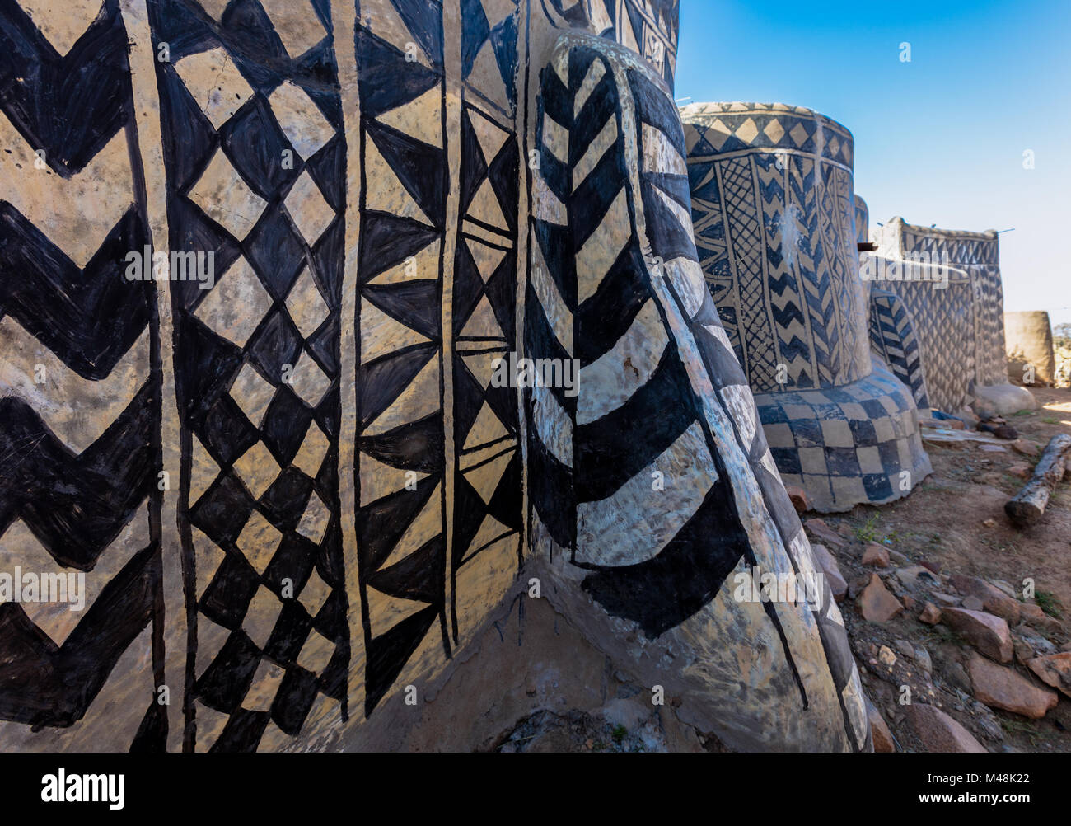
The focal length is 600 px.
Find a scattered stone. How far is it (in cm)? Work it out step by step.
Location: (1009, 690)
Edges: (967, 669), (1049, 708)
Apparent size = sqrt((1049 - 967)**2 + (708 - 669)**2) = 91 px
Real size ~ 28.0 cm
Depth = focal length * real size / apparent size = 600 * 28.0 / 91 = 184.6 cm
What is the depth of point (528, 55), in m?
1.649
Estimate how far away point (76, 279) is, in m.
1.028
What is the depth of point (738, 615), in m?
1.437
